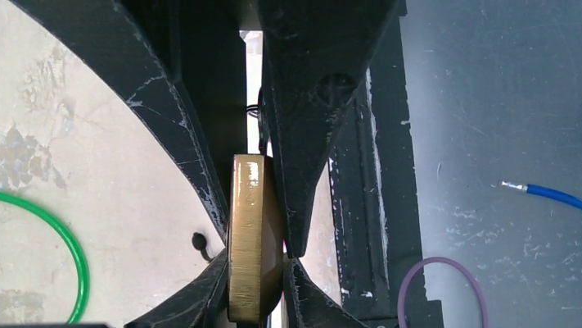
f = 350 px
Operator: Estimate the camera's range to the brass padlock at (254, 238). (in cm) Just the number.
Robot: 9
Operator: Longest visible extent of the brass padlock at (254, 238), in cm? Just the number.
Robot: 4
